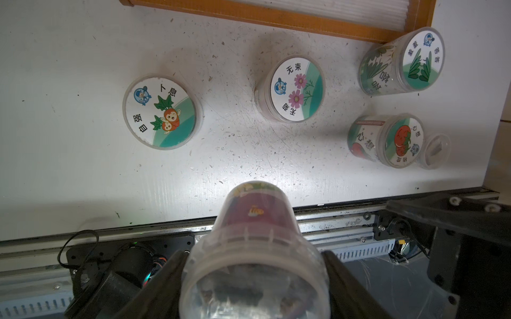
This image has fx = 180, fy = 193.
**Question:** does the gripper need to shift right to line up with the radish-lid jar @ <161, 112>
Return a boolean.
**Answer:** false

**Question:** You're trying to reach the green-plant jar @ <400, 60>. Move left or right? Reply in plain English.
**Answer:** From the hand's current position, the green-plant jar @ <400, 60> is to the right.

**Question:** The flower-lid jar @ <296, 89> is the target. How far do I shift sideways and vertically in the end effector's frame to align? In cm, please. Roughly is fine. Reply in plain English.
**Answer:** The in-plane displacement from the gripper axis to the flower-lid jar @ <296, 89> amounts to 6 centimetres right and 6 centimetres up.

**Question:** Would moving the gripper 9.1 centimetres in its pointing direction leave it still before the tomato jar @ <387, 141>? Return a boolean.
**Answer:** true

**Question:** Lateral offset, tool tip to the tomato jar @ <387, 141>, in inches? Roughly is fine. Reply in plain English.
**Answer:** Lining my fingers up with the tomato jar @ <387, 141> takes a sideways move of 8 inches right.

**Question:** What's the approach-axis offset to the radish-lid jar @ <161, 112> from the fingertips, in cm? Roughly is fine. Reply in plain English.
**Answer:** The radish-lid jar @ <161, 112> lies ahead of the gripper tips, along the gripper axis, by 15 centimetres.

